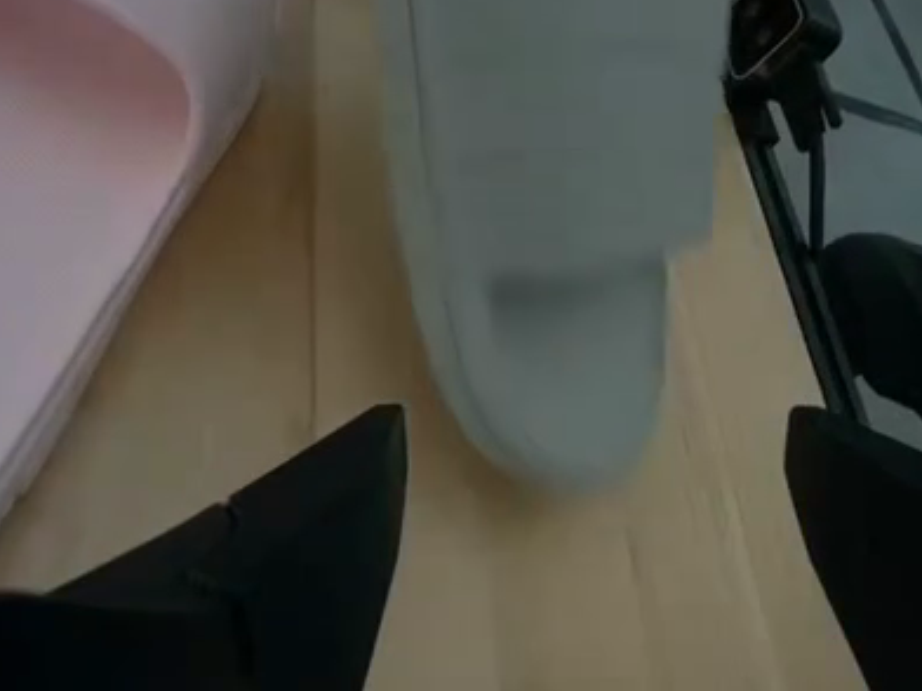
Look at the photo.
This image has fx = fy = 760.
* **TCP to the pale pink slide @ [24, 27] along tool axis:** 132 millimetres
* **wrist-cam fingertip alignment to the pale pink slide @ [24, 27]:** 154 millimetres left, 60 millimetres up
